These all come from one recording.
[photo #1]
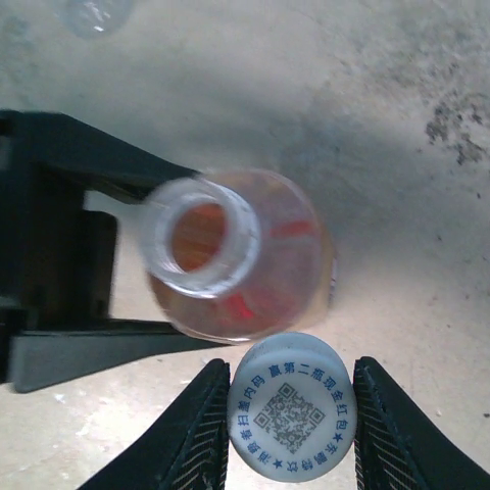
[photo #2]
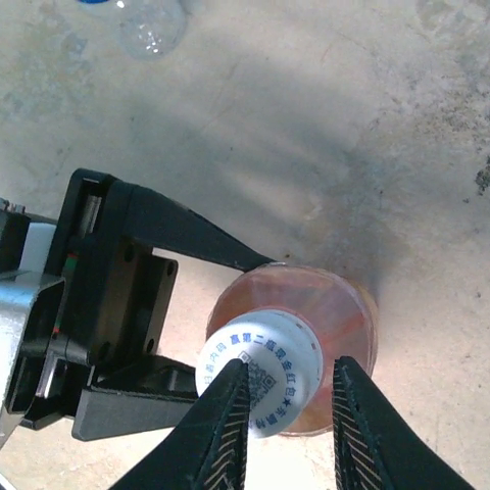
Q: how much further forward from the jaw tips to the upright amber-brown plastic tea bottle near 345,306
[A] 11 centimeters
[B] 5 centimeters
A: B
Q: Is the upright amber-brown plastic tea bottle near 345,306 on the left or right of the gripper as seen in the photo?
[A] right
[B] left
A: A
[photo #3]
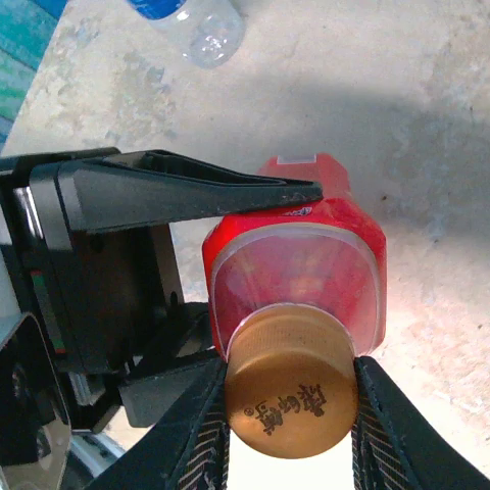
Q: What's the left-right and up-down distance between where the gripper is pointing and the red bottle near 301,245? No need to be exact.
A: 0 centimeters to the right and 2 centimeters up
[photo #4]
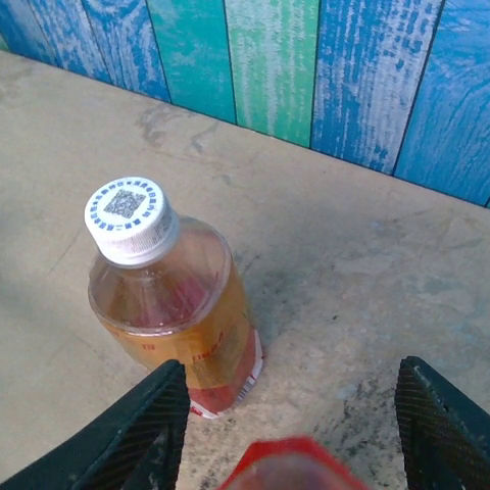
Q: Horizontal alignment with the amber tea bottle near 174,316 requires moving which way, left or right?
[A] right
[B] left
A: B
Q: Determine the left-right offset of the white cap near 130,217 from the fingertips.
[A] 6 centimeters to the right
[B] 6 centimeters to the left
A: B
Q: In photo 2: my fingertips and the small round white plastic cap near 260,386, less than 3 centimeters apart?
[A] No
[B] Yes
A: B
